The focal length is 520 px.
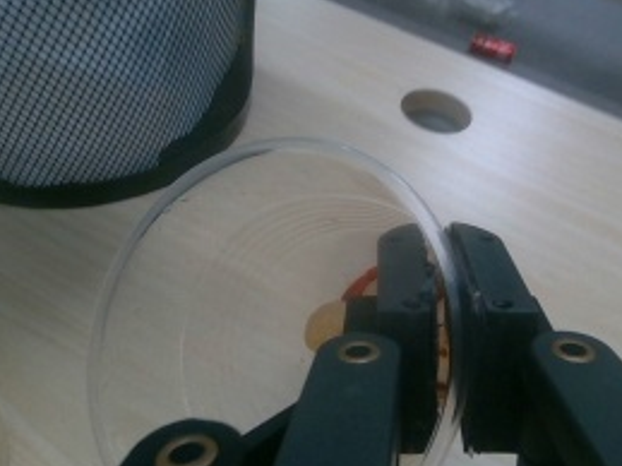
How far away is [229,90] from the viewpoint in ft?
0.955

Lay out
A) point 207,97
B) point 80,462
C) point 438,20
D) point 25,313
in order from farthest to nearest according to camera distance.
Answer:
point 438,20
point 207,97
point 25,313
point 80,462

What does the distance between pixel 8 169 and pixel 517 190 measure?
25.9cm

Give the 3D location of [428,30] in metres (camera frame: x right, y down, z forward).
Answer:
(0.392, -0.671, 1.680)

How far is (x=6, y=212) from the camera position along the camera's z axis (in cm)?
26.6

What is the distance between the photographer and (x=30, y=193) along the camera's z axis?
0.262 metres

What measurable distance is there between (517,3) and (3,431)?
6.900 feet

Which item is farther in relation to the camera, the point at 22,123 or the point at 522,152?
the point at 522,152

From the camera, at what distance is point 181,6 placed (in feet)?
0.746

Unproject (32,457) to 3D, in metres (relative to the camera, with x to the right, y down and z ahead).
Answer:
(-0.096, 0.079, 0.197)

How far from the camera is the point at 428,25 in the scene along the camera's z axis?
1.703 m

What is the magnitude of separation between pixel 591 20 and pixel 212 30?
206.3 cm

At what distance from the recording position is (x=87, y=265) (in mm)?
249

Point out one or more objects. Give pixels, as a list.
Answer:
- clear dish [236,255]

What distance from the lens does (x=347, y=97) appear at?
0.343 m

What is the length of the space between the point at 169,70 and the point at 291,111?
100 mm

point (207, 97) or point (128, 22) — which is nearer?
point (128, 22)

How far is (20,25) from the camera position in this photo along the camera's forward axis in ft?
0.655
